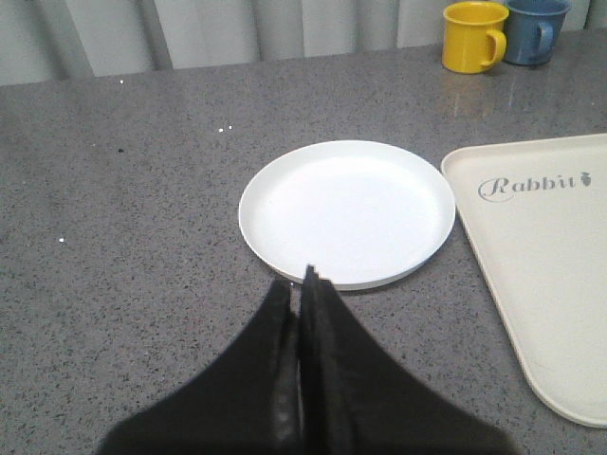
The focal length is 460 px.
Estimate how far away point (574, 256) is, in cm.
35.0
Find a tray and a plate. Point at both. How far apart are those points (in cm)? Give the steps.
Tray: at (532, 198), depth: about 40.4 cm
Plate: at (361, 210), depth: about 42.0 cm
Difference in the image plane: about 14.5 cm
Depth difference = 42.0 - 40.4 = 1.6 cm
Total distance = sqrt(difference in the image plane^2 + depth difference^2) = sqrt(14.5^2 + 1.6^2) = 14.6 cm
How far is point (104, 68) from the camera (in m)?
0.70
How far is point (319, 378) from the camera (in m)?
0.09
